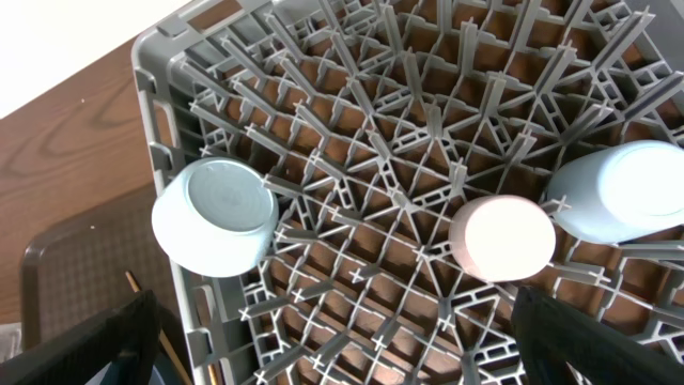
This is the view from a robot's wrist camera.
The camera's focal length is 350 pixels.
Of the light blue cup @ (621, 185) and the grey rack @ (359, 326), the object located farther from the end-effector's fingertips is the grey rack.
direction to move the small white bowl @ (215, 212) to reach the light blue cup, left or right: right
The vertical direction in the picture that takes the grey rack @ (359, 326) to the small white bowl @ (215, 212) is up.
